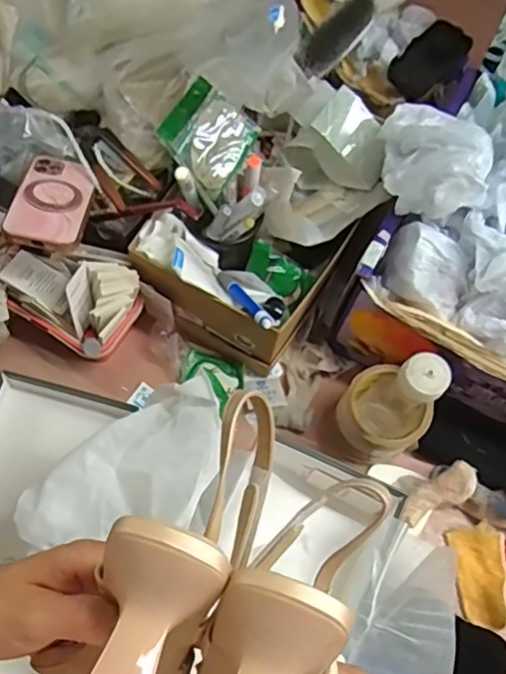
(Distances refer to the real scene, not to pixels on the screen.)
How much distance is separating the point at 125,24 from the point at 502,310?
1.587 feet

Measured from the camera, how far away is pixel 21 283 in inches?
24.84

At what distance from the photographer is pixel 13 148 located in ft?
2.220

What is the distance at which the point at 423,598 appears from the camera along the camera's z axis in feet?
1.683

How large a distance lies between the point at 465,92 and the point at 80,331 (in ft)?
1.564

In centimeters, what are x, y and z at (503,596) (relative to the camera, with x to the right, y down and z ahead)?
(25.0, 26.2, 58.5)

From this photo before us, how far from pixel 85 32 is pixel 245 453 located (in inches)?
19.02

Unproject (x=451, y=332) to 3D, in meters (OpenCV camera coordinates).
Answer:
(0.183, 0.000, 0.582)

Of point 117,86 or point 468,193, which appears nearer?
point 468,193

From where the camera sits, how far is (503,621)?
0.577 metres

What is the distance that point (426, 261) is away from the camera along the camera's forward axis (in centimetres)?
59.0

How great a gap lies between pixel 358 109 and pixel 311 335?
0.241m

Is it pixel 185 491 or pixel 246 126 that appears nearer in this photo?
pixel 185 491

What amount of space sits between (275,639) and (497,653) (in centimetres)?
45.2

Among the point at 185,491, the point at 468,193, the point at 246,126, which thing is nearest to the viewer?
the point at 185,491

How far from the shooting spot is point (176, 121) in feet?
2.173

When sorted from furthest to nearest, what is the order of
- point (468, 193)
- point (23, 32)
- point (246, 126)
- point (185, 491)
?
point (23, 32), point (246, 126), point (468, 193), point (185, 491)

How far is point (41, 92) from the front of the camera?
2.276ft

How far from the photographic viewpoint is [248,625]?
233mm

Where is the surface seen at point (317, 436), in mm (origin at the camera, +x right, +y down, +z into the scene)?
(73, 117, 678)

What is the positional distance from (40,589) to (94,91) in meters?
0.584

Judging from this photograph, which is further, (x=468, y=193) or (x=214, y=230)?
(x=214, y=230)

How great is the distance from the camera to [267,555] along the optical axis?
0.278 meters
